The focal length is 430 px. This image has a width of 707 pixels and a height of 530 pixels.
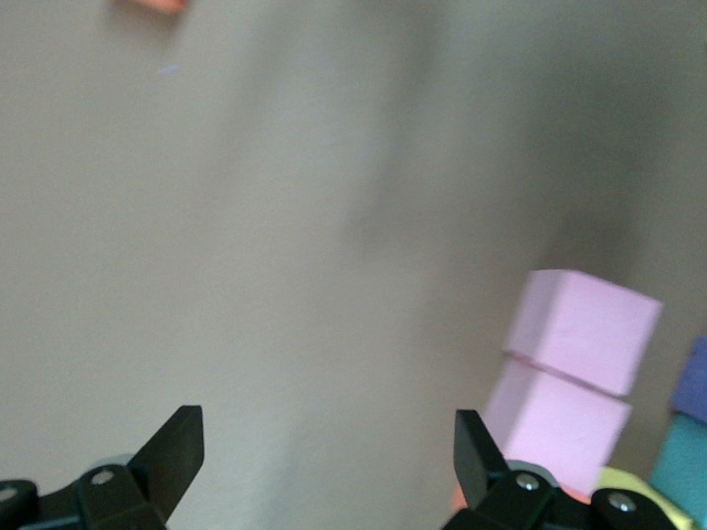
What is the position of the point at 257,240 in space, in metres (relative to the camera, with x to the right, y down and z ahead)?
(-0.076, -0.023, 0.328)

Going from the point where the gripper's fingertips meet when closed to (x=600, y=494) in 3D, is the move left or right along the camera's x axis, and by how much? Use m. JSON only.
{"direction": "right", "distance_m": 0.068}

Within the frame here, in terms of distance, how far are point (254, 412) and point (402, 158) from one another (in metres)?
0.225

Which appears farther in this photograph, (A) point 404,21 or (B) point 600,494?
(A) point 404,21

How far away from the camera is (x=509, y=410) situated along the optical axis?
0.924 feet

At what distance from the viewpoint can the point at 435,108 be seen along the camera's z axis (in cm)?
32.4

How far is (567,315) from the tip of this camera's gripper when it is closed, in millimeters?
169

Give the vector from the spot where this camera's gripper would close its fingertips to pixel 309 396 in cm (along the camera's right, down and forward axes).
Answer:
(-2.6, 3.5, 16.3)

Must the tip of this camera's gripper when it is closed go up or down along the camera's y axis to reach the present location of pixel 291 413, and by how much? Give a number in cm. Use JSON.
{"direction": "down", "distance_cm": 4.8}

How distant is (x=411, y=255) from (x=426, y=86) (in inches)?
5.08

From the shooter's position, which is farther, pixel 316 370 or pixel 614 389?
pixel 316 370

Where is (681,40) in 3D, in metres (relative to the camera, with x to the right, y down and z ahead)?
(0.242, -0.171, 0.318)

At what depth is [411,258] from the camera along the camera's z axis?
1.066 feet

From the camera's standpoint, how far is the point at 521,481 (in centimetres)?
10.4

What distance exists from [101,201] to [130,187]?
26 millimetres

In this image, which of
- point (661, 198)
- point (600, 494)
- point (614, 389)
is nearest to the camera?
point (600, 494)

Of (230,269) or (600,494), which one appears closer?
(600,494)

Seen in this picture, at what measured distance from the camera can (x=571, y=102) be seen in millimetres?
321

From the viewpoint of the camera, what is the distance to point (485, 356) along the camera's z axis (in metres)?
0.323

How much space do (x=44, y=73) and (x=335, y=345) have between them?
1.023 ft

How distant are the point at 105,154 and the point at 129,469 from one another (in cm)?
29.3

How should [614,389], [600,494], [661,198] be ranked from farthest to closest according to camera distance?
[661,198]
[614,389]
[600,494]

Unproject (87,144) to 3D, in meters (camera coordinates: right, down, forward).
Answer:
(-0.211, -0.099, 0.332)

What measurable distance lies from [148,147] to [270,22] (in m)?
0.135

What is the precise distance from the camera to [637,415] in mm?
321

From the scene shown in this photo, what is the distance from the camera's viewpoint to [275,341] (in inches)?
12.91

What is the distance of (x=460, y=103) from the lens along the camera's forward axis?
32.3 cm
